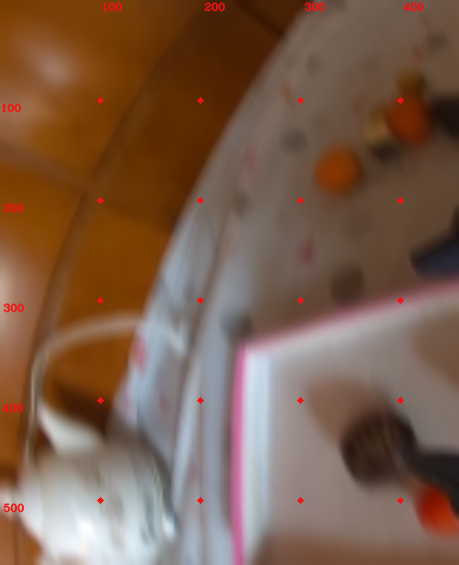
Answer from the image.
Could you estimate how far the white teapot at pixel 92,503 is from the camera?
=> 12.2in
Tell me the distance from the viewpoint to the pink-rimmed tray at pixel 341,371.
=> 9.3in
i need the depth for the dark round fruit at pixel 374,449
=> 6.7in
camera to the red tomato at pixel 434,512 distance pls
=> 5.1in
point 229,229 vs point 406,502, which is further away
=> point 229,229
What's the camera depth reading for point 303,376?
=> 10.2in
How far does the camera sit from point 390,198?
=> 10.3in
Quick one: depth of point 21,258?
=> 15.9in
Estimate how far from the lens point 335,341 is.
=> 9.7in
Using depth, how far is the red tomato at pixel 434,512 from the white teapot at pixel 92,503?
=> 12.4in
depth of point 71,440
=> 14.1in
